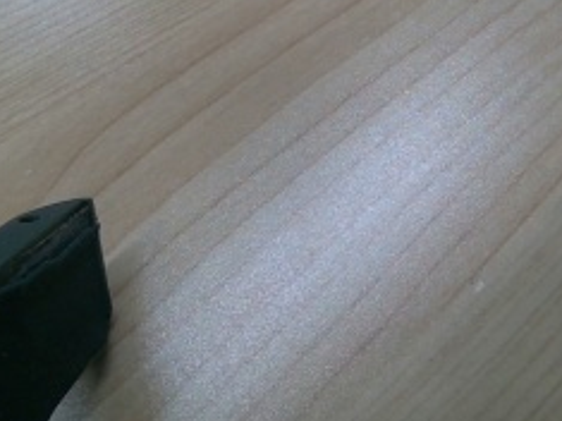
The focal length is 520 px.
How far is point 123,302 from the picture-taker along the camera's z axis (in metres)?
0.100

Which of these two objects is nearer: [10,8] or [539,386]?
[539,386]

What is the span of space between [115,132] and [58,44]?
0.030 m

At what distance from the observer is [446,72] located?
118 mm

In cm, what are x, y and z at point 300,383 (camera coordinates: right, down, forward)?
(0.4, 3.1, 9.2)

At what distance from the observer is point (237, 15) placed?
12.8 centimetres

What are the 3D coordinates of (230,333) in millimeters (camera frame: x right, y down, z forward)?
(-9, 23, 97)

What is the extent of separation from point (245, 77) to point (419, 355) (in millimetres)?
71

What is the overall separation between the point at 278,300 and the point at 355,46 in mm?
63

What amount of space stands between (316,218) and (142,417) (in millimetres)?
49

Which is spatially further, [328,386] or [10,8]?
[10,8]

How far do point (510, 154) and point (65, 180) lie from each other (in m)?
0.094

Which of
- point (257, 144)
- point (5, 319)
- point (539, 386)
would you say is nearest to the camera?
point (5, 319)

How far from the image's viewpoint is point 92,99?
12.0 centimetres

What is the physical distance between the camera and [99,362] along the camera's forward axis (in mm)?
96

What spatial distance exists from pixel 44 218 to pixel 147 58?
6.0 cm

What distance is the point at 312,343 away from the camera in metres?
0.095

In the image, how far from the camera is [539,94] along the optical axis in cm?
11.5

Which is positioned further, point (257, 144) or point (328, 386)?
point (257, 144)

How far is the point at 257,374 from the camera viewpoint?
0.306 feet

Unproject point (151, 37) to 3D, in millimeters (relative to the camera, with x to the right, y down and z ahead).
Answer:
(-30, -41, 127)

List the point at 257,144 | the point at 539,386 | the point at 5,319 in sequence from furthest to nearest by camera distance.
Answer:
1. the point at 257,144
2. the point at 539,386
3. the point at 5,319

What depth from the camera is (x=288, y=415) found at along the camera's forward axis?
0.090 meters
